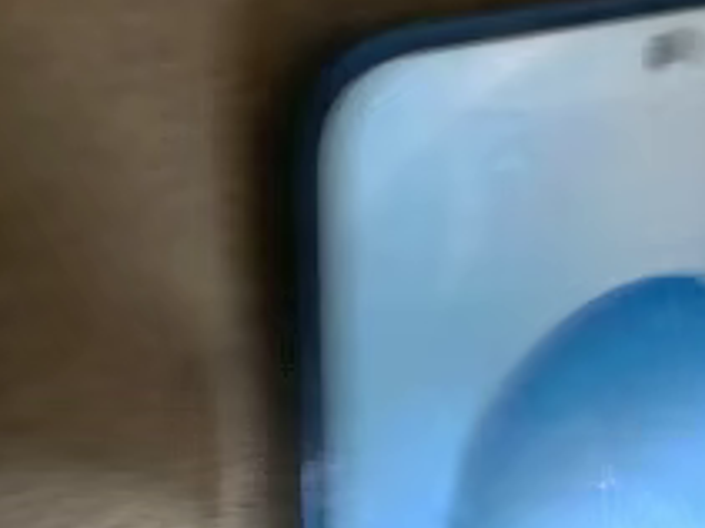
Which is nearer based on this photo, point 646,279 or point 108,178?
point 108,178

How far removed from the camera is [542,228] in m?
0.111

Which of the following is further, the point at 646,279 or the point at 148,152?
the point at 646,279

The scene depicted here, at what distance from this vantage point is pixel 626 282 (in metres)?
0.119

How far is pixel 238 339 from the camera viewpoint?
108 millimetres

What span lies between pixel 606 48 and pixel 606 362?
0.110ft

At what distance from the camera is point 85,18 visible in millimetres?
91

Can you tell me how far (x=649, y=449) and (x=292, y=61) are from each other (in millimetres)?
62

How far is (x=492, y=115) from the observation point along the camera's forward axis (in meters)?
0.104

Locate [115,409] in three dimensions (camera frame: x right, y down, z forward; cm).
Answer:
(-2.3, 1.4, 10.3)

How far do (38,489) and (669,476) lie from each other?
74mm

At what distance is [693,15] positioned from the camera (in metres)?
0.113

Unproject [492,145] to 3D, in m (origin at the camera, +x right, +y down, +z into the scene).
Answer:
(0.012, -0.011, 0.105)

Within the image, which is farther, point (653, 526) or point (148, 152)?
point (653, 526)

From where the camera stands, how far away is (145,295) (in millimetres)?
101

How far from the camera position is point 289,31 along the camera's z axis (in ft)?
0.333

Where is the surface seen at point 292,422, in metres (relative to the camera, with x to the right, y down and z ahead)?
(-0.007, 0.017, 0.114)

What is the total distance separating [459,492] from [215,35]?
0.054 m

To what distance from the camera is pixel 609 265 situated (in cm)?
11.7

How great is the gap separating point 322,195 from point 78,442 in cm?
3.3
